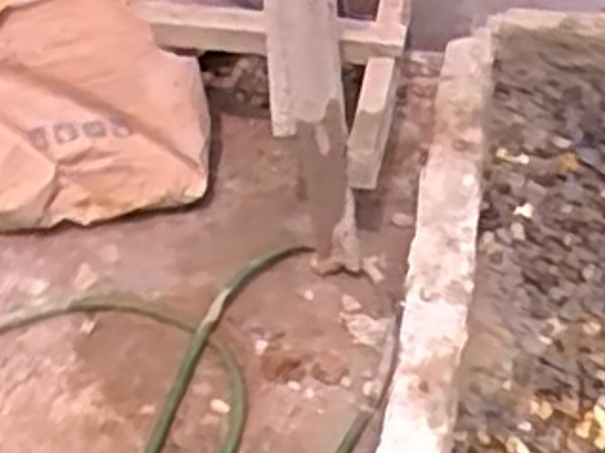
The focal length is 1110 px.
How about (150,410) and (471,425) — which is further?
(150,410)

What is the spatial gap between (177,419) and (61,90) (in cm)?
53.9

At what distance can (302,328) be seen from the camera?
5.327 feet

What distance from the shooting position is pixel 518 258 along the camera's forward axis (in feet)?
4.831

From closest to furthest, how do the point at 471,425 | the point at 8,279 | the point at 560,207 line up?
the point at 471,425 → the point at 560,207 → the point at 8,279

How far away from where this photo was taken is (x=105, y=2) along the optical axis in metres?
1.660

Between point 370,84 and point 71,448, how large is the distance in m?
0.668

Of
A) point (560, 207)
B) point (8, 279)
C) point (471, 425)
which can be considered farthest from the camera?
point (8, 279)

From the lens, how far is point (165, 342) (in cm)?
161.9

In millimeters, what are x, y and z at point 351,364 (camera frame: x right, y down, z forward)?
(70, 196, 1574)

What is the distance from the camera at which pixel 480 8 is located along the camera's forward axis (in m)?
1.804

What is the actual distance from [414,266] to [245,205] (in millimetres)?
387

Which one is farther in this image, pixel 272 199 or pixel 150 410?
pixel 272 199

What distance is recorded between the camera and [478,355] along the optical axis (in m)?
1.381

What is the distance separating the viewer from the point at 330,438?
1486 mm

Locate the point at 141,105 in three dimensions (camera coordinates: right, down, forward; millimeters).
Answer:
(-243, -183, 1666)

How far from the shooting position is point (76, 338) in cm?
159.3

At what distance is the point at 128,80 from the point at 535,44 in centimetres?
62.5

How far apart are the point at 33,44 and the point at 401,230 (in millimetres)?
625

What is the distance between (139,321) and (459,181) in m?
0.514

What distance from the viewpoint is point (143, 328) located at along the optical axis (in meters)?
1.624

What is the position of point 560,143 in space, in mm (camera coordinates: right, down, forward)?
(372, -120, 1587)

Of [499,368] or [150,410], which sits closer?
[499,368]
